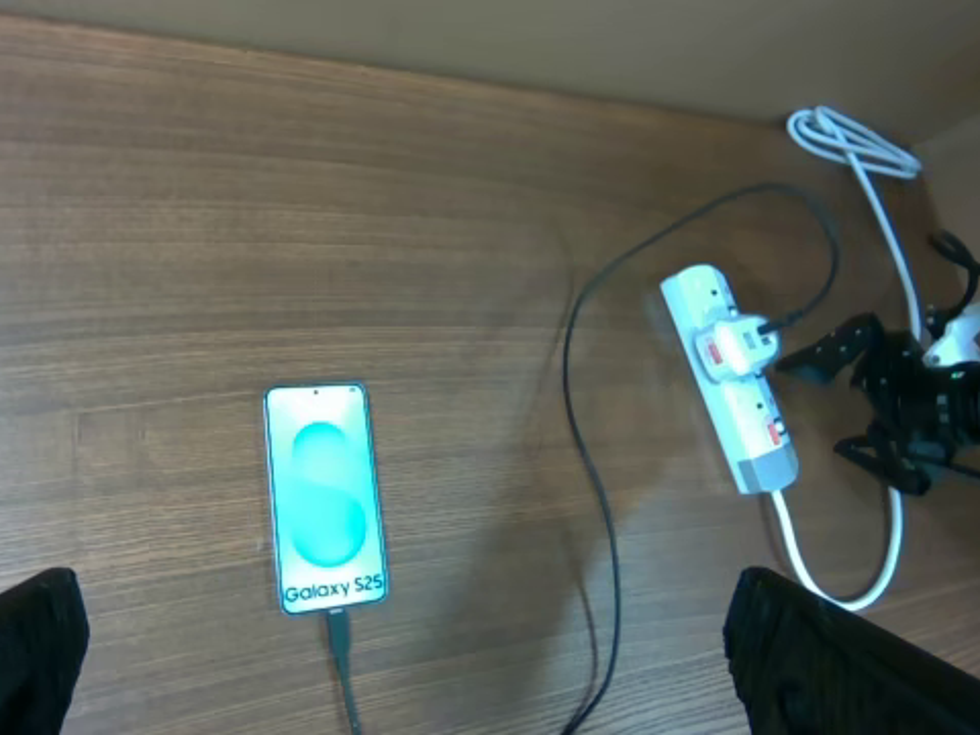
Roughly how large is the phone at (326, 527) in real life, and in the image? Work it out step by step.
Physical size ≈ 14.5 cm
Opposite edges: (310, 387), (336, 608)
Size in pixels = √((336 - 310)² + (608 - 387)²) = 223 px
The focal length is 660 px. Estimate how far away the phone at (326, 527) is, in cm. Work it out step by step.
Depth = focal length · physical size / size in pixels = 660 · 14.5 / 223 = 42.9 cm
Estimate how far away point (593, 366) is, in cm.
55.7
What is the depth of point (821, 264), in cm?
70.9
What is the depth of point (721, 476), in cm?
57.5
